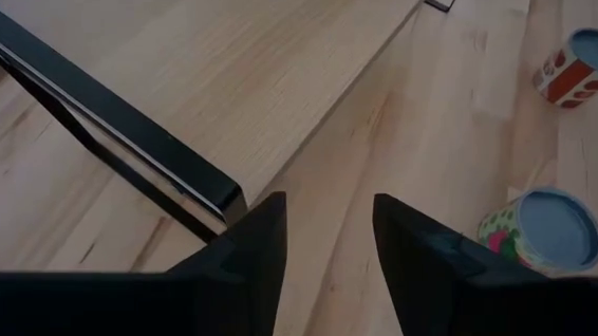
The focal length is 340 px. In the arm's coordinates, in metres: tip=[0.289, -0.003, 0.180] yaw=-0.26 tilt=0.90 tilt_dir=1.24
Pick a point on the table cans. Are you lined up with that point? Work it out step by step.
Table cans: pixel (546, 228)
Where the gripper would land, going straight down: (297, 302)
Gap right in the image ≈ 0.188 m
Gap up in the image ≈ 0.046 m
Image right, in the arm's axes = (cos(yaw), sin(yaw)) = (cos(-0.26), sin(-0.26)) = (0.966, -0.257)
Image up, in the arm's axes = (-sin(yaw), cos(yaw)) = (0.257, 0.966)
Move = gap right × image right + gap up × image up = 0.188 × (0.966, -0.257) + 0.046 × (0.257, 0.966) = (0.193, -0.004) m
Goal = tip + move = (0.289, -0.003) + (0.193, -0.004) = (0.482, -0.007) m
Length of the move = √(0.193² + (-0.004)²) = 0.193 m
Lined up (within 0.02 m)? 0.193 ≥ 0.02, so no
